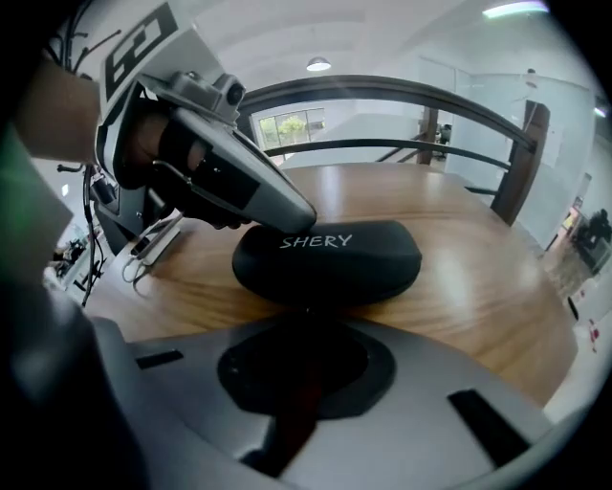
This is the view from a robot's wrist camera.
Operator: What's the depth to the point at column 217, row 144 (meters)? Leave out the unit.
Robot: 0.058
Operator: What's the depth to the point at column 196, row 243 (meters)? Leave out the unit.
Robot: 0.210
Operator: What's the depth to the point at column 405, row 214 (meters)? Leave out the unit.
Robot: 0.194
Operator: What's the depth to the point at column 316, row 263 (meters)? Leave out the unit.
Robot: 0.090
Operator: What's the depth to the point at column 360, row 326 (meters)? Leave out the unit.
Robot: 0.079
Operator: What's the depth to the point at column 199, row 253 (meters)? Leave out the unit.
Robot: 0.189
